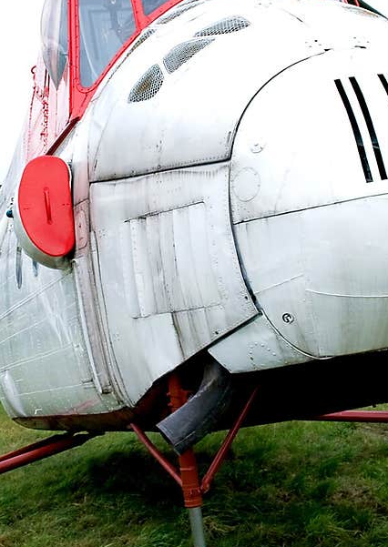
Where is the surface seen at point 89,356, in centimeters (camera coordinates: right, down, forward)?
(-54, 42, 523)

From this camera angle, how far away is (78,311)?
207 inches

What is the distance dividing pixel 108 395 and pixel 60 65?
6.52ft

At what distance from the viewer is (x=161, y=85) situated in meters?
4.52

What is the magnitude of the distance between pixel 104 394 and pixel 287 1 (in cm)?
216

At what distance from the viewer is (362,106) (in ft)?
12.7

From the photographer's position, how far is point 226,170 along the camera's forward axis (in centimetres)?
402

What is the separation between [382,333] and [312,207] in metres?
0.58

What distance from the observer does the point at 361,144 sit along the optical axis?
3.82m

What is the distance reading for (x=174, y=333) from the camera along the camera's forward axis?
4411 millimetres

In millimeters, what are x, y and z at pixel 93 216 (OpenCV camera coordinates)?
(-486, -278, 4880)

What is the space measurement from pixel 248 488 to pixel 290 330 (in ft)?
12.3

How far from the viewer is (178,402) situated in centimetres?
460

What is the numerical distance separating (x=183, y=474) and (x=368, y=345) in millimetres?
1164

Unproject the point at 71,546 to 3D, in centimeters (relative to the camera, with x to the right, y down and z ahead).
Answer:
(-76, 170, 641)

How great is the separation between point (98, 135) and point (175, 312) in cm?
107

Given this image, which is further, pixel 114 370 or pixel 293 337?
pixel 114 370

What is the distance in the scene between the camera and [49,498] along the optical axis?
7775 mm

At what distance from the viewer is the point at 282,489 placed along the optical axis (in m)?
7.29

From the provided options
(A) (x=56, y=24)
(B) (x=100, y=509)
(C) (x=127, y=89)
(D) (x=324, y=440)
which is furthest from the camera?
(D) (x=324, y=440)

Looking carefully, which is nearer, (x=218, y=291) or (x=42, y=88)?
(x=218, y=291)

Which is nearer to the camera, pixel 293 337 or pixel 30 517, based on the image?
pixel 293 337

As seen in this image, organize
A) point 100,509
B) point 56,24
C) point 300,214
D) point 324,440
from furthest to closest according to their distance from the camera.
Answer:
point 324,440
point 100,509
point 56,24
point 300,214
